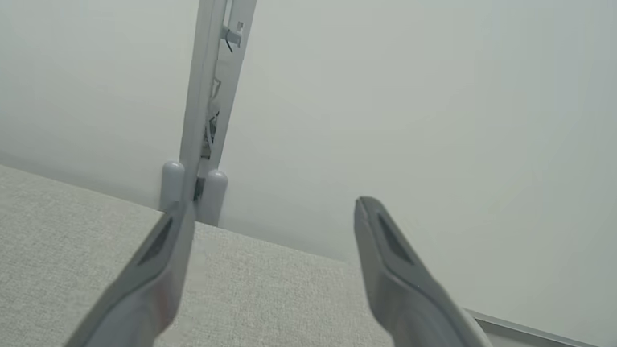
I'd like the distance from the camera to the surface at 557,229. In centimetres, please. 69
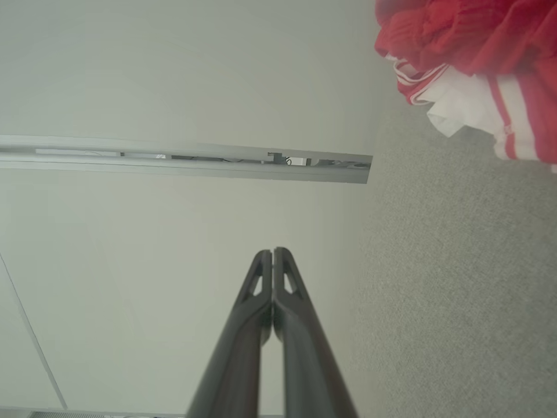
I'd like the distance from the camera to the surface at 156,348. In centimetres, please. 86
